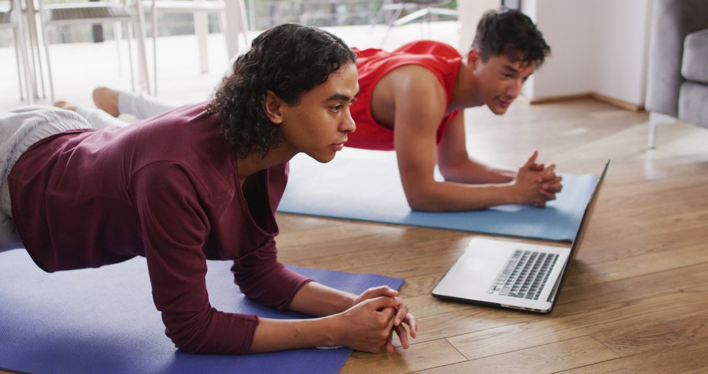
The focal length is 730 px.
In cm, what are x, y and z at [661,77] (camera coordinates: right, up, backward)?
(112, 40, -266)

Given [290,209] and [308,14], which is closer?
[290,209]

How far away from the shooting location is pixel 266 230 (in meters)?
1.38

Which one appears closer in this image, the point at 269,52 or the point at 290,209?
the point at 269,52

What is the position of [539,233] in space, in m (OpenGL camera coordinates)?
(0.48, -0.12, -1.89)

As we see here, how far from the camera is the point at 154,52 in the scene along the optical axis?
3.88 meters

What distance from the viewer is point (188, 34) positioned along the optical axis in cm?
554

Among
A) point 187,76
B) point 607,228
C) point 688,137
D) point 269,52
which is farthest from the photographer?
point 187,76

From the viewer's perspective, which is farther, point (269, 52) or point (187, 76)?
point (187, 76)

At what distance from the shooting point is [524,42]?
1879mm

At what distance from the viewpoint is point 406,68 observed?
1.96m

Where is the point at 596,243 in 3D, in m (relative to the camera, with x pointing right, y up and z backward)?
(0.62, -0.14, -1.85)

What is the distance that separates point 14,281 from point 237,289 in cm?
53

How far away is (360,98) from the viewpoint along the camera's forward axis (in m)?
2.03

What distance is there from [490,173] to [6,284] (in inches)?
54.4

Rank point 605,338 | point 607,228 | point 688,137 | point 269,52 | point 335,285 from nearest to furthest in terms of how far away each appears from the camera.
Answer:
1. point 269,52
2. point 605,338
3. point 335,285
4. point 607,228
5. point 688,137

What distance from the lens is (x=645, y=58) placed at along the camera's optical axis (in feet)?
10.9

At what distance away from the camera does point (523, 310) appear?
1.50 metres

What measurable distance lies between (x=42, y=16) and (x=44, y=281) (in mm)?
2219

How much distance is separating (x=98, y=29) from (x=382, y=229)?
4080 mm

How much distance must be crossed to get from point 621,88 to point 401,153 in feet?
6.52

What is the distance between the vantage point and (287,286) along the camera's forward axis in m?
1.48

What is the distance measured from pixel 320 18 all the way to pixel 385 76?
3.25 metres
